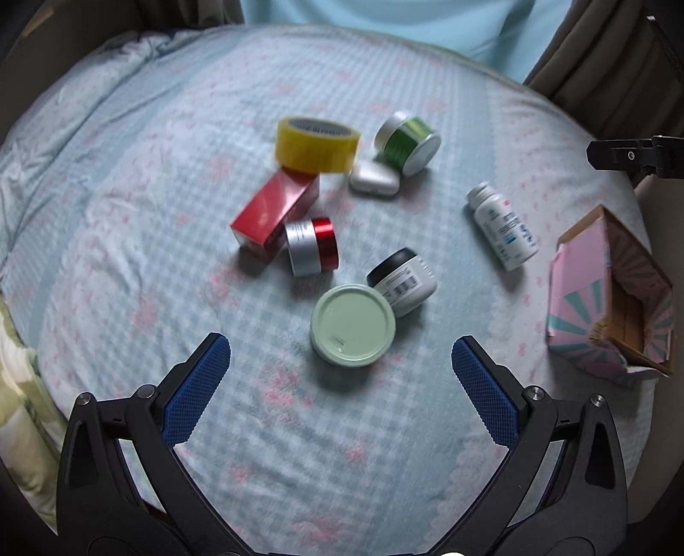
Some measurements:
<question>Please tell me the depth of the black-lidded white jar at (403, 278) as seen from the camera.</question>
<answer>The camera is separated from the black-lidded white jar at (403, 278) by 21.1 cm.</answer>
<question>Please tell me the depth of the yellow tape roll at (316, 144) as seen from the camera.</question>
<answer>The camera is separated from the yellow tape roll at (316, 144) by 23.7 cm.</answer>
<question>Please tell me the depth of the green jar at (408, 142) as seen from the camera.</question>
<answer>The camera is separated from the green jar at (408, 142) by 26.5 cm.</answer>
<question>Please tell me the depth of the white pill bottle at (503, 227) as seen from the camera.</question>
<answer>The camera is separated from the white pill bottle at (503, 227) by 25.1 cm.</answer>
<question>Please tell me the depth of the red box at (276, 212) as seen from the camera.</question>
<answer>The camera is separated from the red box at (276, 212) by 23.2 cm.</answer>
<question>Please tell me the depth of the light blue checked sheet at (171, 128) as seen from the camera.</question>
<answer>The camera is separated from the light blue checked sheet at (171, 128) by 32.5 cm.</answer>
